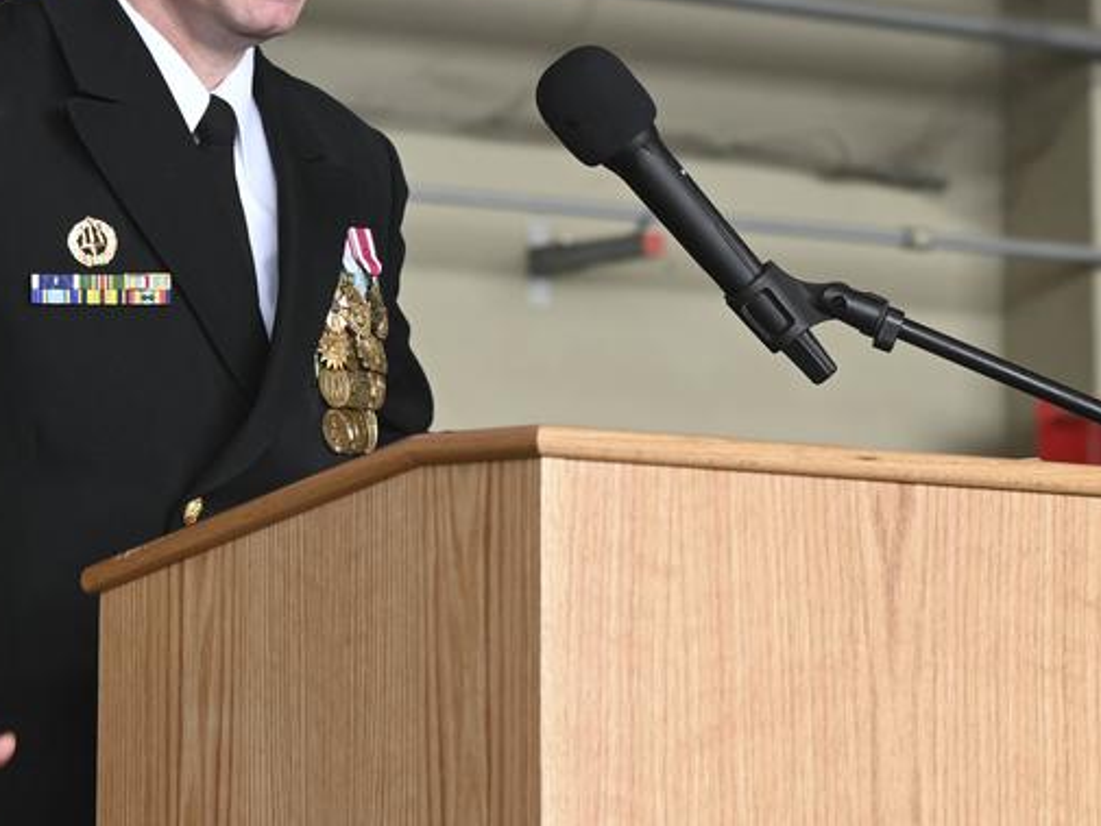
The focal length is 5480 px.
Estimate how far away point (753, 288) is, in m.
3.02
